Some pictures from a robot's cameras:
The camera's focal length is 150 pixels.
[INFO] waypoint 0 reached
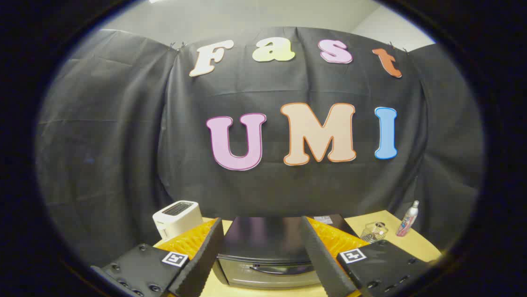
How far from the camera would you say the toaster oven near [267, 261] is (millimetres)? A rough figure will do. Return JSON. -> {"answer_mm": 230}
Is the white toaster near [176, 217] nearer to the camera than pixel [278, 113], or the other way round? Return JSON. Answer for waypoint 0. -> {"answer": "white toaster near [176, 217]"}
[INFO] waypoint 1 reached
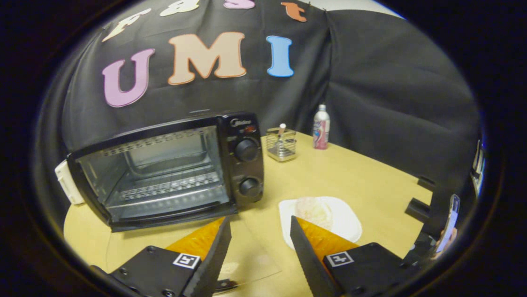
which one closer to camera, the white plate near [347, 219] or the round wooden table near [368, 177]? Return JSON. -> {"answer": "white plate"}
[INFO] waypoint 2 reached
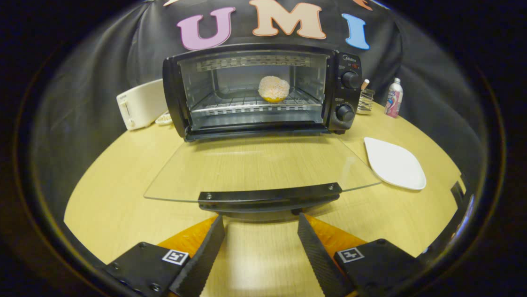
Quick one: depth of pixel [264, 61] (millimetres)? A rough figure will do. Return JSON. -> {"answer_mm": 246}
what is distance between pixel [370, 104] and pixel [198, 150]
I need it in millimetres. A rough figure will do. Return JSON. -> {"answer_mm": 572}
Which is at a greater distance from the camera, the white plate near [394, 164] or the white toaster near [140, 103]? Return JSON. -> {"answer": "white toaster"}
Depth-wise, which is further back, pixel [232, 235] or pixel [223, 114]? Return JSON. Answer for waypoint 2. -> {"answer": "pixel [223, 114]"}
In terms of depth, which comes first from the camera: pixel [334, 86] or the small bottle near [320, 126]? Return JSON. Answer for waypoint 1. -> {"answer": "small bottle near [320, 126]"}
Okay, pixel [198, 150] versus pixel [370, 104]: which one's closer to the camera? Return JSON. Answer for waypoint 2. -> {"answer": "pixel [198, 150]"}
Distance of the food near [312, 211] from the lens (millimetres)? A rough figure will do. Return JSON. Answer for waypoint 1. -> {"answer_mm": 250}
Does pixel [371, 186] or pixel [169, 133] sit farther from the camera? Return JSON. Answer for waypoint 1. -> {"answer": "pixel [371, 186]"}
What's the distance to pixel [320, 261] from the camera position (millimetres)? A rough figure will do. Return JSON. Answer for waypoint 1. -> {"answer_mm": 58}
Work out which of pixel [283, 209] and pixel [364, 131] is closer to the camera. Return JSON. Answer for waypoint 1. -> {"answer": "pixel [283, 209]"}
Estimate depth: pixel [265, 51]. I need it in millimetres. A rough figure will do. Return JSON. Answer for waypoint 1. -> {"answer_mm": 670}
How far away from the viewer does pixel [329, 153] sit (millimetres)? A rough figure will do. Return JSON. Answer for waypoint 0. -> {"answer_mm": 677}
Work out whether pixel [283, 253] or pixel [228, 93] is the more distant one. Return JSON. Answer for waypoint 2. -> {"answer": "pixel [228, 93]"}
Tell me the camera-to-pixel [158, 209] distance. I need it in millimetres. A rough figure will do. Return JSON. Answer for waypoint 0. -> {"answer_mm": 730}
